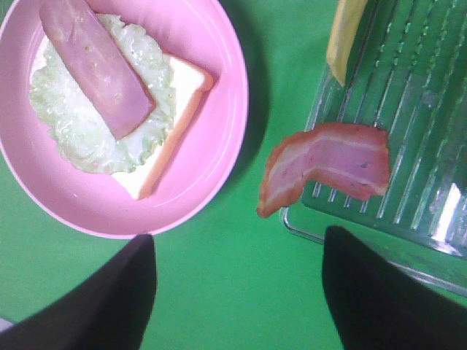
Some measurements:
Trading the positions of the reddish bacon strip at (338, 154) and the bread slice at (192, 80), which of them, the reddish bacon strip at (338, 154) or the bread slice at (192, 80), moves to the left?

the reddish bacon strip

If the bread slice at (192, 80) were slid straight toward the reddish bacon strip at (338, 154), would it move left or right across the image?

right

